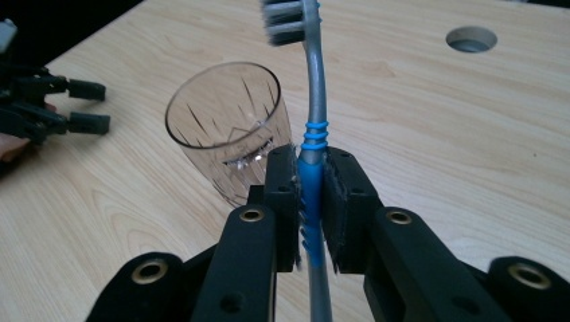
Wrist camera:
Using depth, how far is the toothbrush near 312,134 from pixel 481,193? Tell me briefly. The actual distance between the toothbrush near 312,134 and pixel 481,193 is close to 196 millimeters.
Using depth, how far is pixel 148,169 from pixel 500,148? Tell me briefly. The actual distance between pixel 148,169 and pixel 500,148 is close to 326 millimeters.
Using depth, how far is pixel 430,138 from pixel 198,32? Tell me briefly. The actual distance between pixel 430,138 and pixel 198,32 is close to 363 millimeters.
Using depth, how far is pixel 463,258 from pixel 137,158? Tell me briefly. The actual distance between pixel 463,258 and pixel 137,158 is close to 310 millimeters.
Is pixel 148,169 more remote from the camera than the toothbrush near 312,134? Yes.
